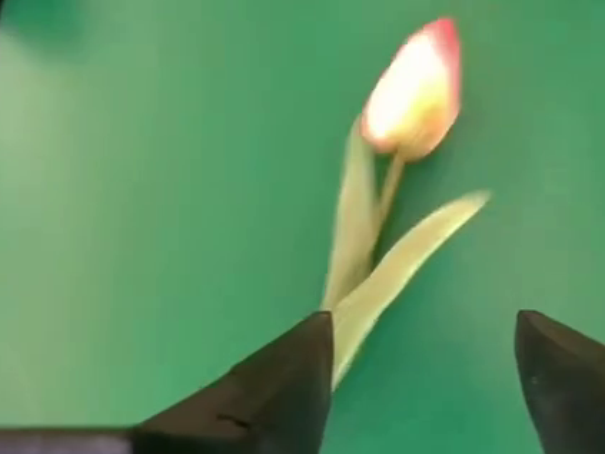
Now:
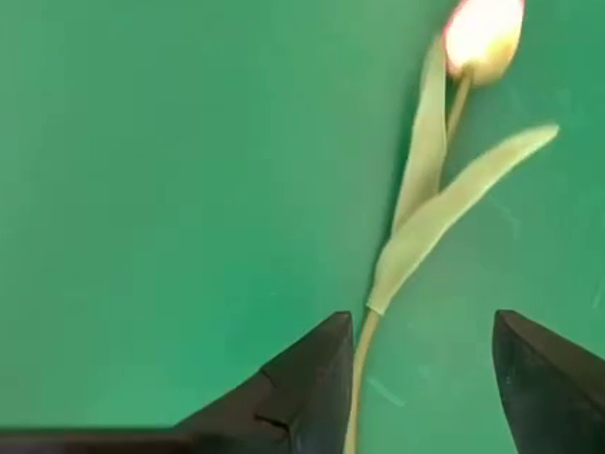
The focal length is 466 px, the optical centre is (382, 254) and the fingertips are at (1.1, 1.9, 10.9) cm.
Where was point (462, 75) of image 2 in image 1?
[393, 151]
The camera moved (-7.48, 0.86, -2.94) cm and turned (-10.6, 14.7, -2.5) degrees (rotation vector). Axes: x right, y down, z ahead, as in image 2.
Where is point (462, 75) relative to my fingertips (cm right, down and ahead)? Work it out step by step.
In image 1: (393, 151)
Lens distortion: small
Corrected for the turn = (393, 151) rotated by (10.6, -14.7, 2.5) degrees = (275, 49)
Shift in x = 275 - 462 = -187 px
Pixels from centre = 275 - 382 = -107 px
Depth = (focal length · move right - pixels from centre · move ahead) / shift = (466 · (-7.48) - (-107) · (-2.94)) / (-187) = (-3485.68 - 314.58) / (-187) = -3800.26 / (-187) = 20.3 cm
Right of the camera = (x - centre x) · depth / focal length = (462 - 382) · 20.3 / 466 = 3.5 cm
Down from the camera = (y - centre y) · depth / focal length = (75 - 254) · 20.3 / 466 = -7.8 cm
Offset = (right, down, depth) - fingertips = (3.5, -7.8, 20.3) - (1.1, 1.9, 10.9) = (2.4, -9.7, 9.4) cm
Would closing now pinch that exact spot? no
